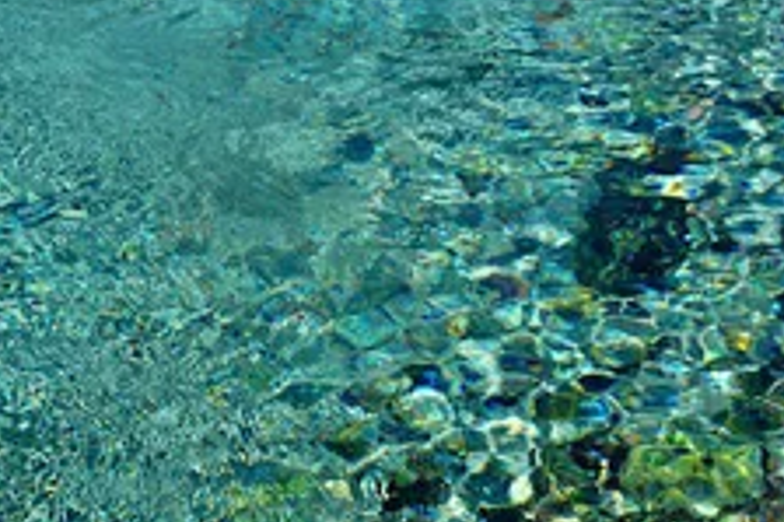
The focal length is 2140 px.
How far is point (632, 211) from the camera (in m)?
4.758
